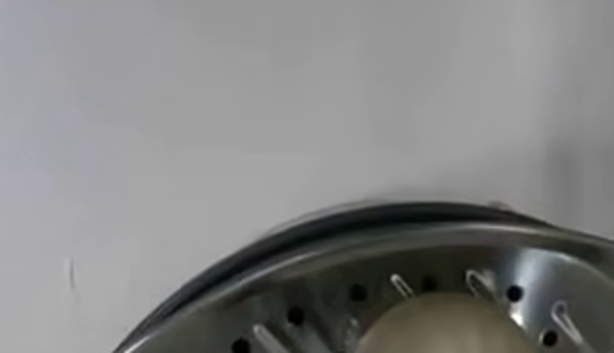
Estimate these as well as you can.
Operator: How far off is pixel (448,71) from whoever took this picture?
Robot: Around 386 mm
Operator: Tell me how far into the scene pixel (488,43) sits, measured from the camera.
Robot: Around 387 mm
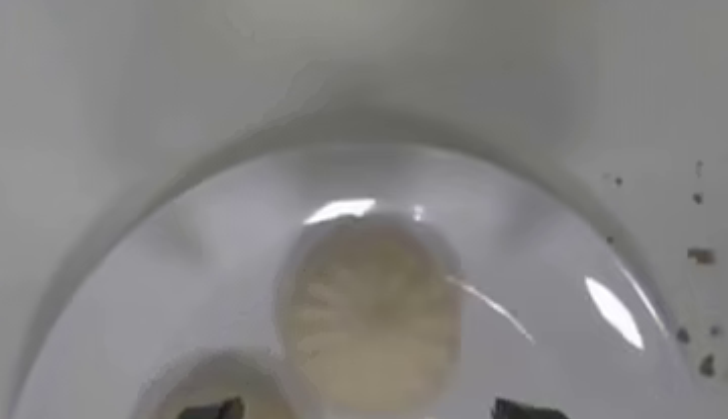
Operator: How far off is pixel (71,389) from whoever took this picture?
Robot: Around 272 mm
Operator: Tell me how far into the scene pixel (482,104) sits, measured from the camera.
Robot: Around 330 mm
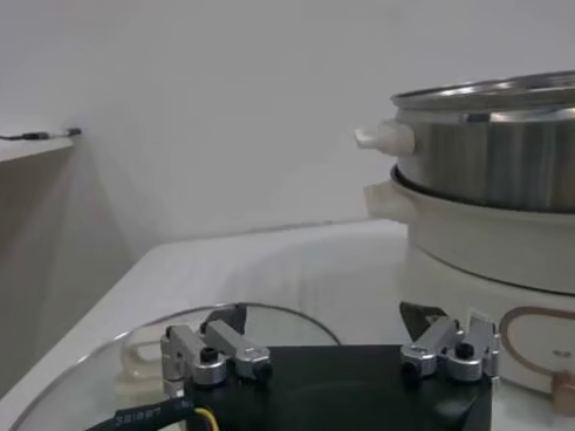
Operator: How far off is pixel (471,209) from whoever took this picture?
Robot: Around 257 mm
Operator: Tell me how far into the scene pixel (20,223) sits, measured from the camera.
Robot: Around 721 mm
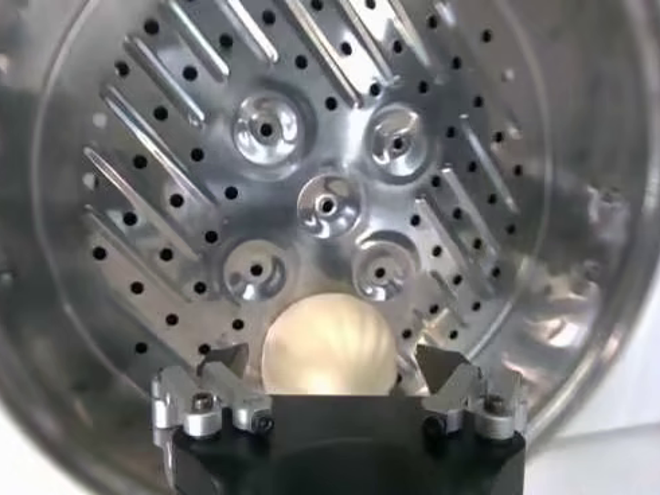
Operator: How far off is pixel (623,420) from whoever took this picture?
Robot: Around 579 mm
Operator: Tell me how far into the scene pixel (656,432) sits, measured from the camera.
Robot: Around 550 mm
